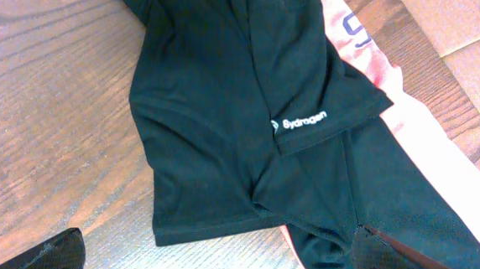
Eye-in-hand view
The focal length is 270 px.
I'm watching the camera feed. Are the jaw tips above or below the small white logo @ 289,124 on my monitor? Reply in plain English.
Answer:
The jaw tips appear below the small white logo @ 289,124 in the image.
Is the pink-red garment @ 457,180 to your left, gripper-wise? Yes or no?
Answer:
no
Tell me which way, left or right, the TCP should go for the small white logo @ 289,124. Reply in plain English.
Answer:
The answer is right.
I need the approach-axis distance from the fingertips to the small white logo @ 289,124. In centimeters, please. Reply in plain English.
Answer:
Estimated 21.5 cm.
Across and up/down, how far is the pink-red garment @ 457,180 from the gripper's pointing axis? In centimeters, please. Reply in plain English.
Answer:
Shift 29.8 cm to the right and 10.2 cm down.
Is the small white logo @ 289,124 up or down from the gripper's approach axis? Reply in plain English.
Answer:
To aim directly at the small white logo @ 289,124, the end effector must shift, in its own frame, down.
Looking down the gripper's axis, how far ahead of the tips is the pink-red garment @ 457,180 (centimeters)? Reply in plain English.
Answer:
21.8 cm ahead.
